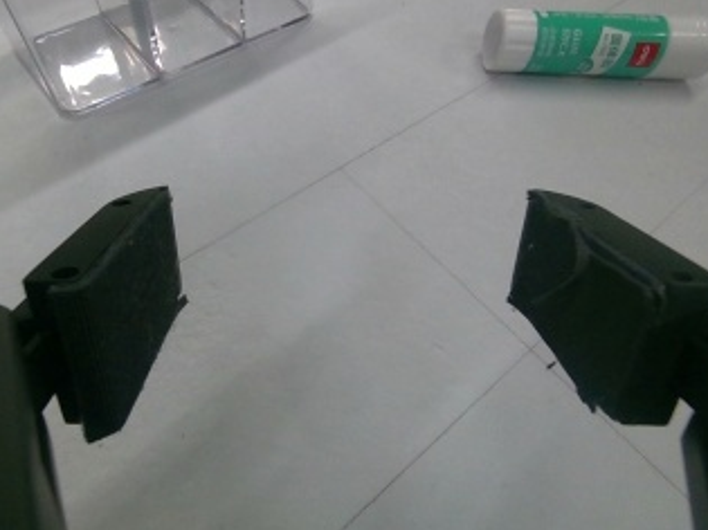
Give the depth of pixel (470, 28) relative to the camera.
9.5 inches

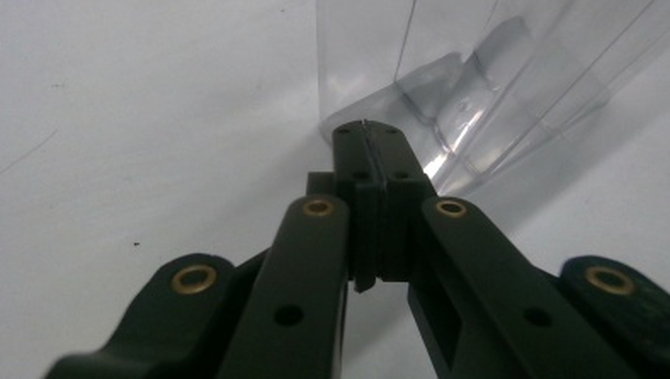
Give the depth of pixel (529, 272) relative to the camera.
2.5 inches

